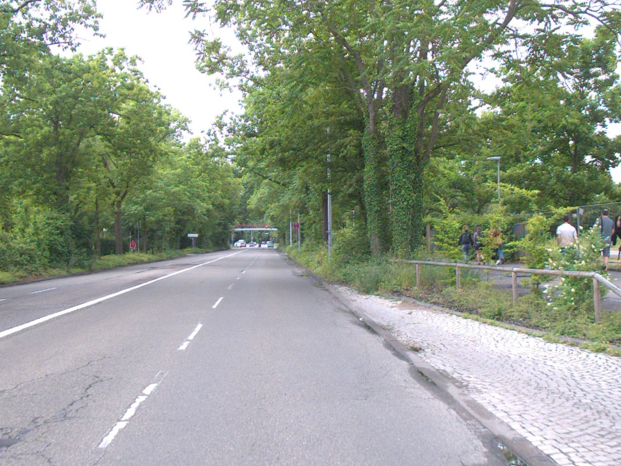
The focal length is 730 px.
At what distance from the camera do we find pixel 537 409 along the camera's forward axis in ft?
21.0

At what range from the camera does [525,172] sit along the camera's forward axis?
34.3m

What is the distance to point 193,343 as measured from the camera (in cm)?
1041

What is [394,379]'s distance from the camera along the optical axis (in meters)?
8.00

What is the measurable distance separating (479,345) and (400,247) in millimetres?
11838

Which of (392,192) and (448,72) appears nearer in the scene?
(448,72)

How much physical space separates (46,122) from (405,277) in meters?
27.2

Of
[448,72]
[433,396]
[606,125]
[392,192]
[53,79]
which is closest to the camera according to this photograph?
[433,396]

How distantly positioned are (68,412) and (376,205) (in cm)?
1725

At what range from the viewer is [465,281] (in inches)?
686

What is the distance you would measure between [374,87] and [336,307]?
11.6 metres

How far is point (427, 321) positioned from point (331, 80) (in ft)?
45.5

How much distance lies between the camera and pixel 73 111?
39154 mm

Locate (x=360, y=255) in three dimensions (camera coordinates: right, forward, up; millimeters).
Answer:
(1645, 24314, -714)

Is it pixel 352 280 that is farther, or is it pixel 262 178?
pixel 262 178

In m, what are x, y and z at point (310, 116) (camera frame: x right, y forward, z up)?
(0.01, 26.94, 4.07)

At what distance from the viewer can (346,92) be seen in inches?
980

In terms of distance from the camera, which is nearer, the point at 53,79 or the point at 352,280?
the point at 352,280

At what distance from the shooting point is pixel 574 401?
658cm

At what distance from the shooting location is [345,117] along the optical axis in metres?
24.1

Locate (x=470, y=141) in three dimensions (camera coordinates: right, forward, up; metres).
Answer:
(5.28, 24.59, 2.88)

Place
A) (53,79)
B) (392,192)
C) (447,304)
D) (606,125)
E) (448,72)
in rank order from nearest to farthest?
(447,304) < (448,72) < (392,192) < (606,125) < (53,79)

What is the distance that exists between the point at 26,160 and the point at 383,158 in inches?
921
